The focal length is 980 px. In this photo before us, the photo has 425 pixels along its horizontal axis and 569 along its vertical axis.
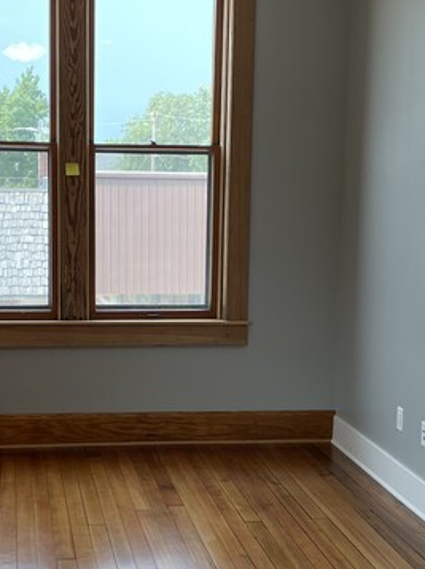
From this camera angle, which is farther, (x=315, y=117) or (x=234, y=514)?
(x=315, y=117)

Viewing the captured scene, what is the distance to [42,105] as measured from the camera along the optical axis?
5497mm

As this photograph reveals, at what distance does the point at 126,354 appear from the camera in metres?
5.64

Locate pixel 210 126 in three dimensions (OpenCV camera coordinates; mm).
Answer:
(-14, -904, 5707)

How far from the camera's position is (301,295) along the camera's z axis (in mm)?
5837

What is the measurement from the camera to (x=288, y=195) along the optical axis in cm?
576

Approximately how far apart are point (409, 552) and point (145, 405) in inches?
78.6

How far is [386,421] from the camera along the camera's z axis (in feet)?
16.9

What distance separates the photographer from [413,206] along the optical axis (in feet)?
15.9

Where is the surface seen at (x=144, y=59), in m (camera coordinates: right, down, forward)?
(-0.39, -1.27, 5.62)

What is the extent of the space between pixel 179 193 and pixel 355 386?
4.92 feet

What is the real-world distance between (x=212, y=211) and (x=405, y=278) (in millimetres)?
1325

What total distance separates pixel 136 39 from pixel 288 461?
2533mm

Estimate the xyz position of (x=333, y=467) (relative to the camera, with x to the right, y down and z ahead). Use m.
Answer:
(0.66, 1.01, 5.38)

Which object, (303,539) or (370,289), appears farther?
(370,289)

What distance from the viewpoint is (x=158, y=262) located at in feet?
18.8

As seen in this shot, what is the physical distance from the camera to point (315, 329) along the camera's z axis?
231 inches

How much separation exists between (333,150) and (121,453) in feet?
7.01

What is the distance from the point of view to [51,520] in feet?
14.4

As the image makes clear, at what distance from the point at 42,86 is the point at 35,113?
6.0 inches

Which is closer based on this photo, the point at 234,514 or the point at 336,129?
the point at 234,514
